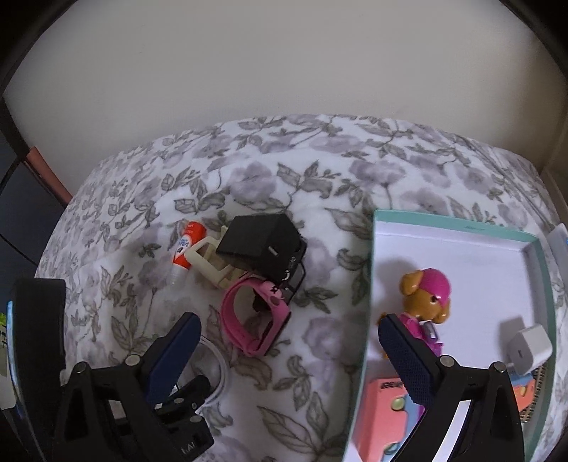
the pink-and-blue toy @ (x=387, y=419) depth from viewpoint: 10 cm
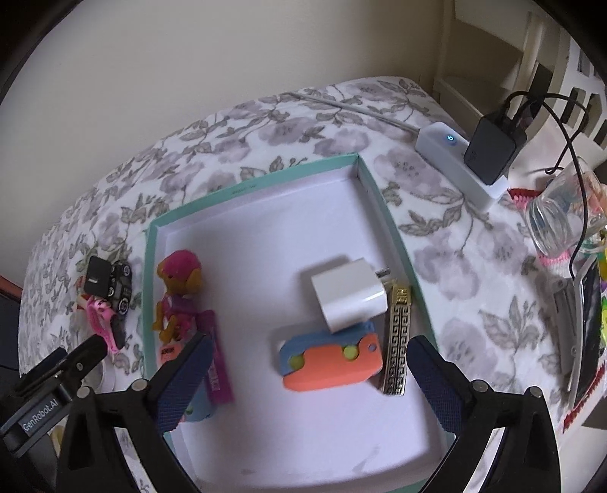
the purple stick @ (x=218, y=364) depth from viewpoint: 17 cm
